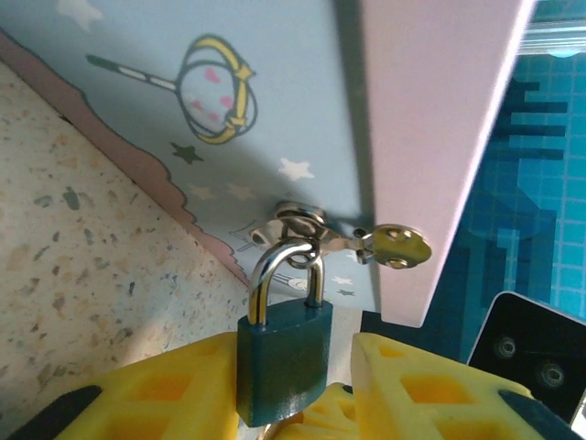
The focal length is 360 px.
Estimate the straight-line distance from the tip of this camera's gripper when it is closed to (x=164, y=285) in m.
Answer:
0.044

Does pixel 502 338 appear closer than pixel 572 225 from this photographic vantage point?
Yes

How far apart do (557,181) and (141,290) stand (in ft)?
2.357

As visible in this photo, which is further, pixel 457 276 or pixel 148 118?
pixel 457 276

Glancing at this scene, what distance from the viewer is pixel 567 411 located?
0.386ft

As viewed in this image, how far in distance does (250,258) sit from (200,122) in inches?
2.64

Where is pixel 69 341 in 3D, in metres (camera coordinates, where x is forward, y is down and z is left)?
(0.076, 0.026, 0.048)

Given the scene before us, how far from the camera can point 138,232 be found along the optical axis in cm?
9.3

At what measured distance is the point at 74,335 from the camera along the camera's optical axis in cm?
7.8

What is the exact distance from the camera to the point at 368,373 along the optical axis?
0.230 feet

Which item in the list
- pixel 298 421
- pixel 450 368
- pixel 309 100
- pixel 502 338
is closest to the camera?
pixel 309 100

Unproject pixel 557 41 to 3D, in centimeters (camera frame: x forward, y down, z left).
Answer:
(62.0, -31.2, -46.4)

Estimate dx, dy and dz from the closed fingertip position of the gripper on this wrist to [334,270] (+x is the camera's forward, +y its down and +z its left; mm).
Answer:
(17, -18, -12)

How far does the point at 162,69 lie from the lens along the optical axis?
51 mm

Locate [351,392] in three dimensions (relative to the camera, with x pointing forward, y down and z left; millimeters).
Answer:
(124, 60, -20)

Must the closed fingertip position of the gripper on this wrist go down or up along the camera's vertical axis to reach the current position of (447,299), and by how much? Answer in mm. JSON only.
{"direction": "down", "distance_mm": 108}

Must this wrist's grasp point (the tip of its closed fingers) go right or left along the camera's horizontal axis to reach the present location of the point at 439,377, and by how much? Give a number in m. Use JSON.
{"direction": "right", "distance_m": 0.027}

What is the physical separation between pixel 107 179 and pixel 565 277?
712mm

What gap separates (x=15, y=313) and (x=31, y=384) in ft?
0.052

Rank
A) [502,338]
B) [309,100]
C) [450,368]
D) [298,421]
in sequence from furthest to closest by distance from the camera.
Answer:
[502,338] → [298,421] → [450,368] → [309,100]

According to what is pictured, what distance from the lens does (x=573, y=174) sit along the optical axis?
602 millimetres

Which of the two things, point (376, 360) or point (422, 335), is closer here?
point (376, 360)

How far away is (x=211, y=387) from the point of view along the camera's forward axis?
0.208 feet

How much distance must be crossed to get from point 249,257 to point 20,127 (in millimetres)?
71

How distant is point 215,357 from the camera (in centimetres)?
7.5

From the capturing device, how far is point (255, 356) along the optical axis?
0.248 ft

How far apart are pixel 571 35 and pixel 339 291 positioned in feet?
2.459
